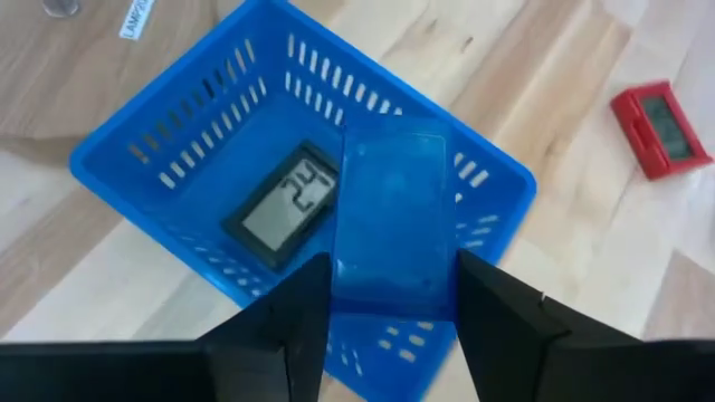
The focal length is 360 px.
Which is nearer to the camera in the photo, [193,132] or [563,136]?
[193,132]

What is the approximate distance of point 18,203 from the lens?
0.18 m

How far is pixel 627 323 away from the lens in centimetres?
20.6

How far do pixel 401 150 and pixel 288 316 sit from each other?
6.1 cm

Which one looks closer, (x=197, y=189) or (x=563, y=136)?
(x=197, y=189)

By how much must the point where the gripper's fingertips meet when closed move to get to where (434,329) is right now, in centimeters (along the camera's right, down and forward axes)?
(1.8, 2.9, 2.8)

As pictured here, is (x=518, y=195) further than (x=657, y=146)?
No

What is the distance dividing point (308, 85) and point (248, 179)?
5.9cm

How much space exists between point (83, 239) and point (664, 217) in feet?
1.10

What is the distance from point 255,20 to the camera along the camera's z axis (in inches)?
6.55

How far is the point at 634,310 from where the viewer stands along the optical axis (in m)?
0.21

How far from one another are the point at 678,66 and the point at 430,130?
0.29 m

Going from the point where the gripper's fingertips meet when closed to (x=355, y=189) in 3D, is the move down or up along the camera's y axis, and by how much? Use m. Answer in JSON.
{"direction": "up", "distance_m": 0.023}

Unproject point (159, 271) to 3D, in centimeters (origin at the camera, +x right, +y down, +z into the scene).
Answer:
(-9.8, 3.3, 17.6)

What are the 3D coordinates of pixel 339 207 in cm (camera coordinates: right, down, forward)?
(-0.6, 0.1, 10.4)

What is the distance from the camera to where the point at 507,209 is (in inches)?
6.11

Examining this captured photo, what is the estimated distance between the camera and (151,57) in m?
0.17

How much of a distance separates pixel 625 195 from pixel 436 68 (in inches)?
5.80

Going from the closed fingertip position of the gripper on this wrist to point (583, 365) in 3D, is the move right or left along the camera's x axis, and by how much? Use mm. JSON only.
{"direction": "right", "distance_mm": 22}

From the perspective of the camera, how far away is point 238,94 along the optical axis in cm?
18.5

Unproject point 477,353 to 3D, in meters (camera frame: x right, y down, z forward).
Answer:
(0.028, 0.035, 0.085)

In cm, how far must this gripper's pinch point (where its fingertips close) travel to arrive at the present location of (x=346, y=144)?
4.0

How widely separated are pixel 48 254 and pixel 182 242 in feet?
0.30

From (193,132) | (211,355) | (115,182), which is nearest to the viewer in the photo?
(211,355)

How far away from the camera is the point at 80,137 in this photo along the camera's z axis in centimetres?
16.1

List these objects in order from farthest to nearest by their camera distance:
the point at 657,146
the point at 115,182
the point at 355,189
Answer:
the point at 657,146, the point at 115,182, the point at 355,189

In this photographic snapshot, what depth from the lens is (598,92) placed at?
0.25 meters
